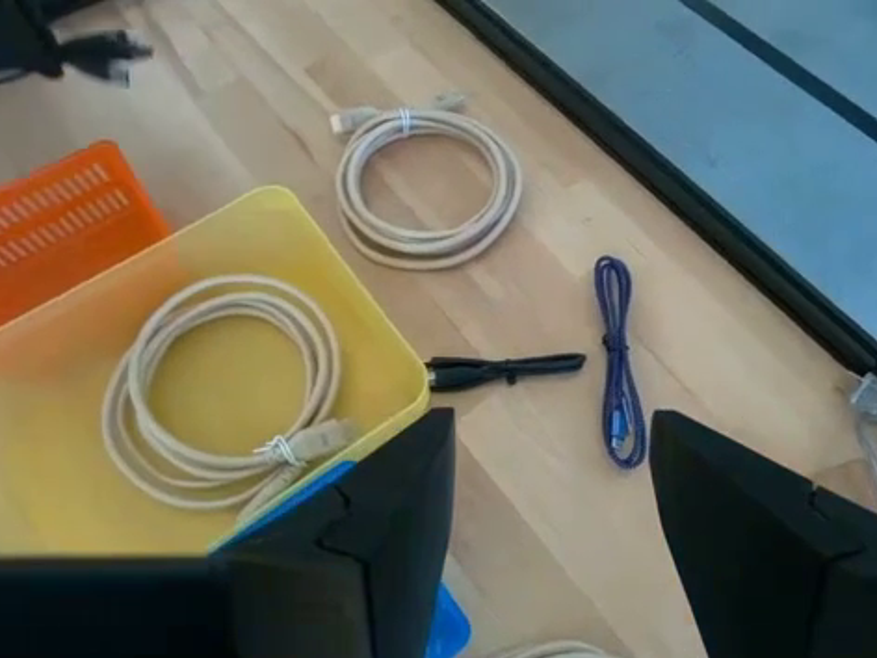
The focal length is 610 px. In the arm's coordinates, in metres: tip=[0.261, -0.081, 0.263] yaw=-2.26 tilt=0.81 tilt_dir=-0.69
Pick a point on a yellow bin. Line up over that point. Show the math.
Yellow bin: at (19, 489)
Where the gripper would land: (518, 566)
Offset right in the image ≈ -0.311 m
Offset up in the image ≈ 0.041 m
Image right, in the arm's axes = (cos(yaw), sin(yaw)) = (cos(-2.26), sin(-2.26)) = (-0.636, -0.772)
Image up, in the arm's axes = (-sin(yaw), cos(yaw)) = (0.772, -0.636)
Move = offset right × image right + offset up × image up = -0.311 × (-0.636, -0.772) + 0.041 × (0.772, -0.636) = (0.229, 0.214) m
New position = tip + move = (0.261, -0.081) + (0.229, 0.214) = (0.490, 0.133) m
Length of the move = √(0.229² + 0.214²) = 0.313 m
Lined up before the move (within 0.02 m)? 0.313 ≥ 0.02, so no
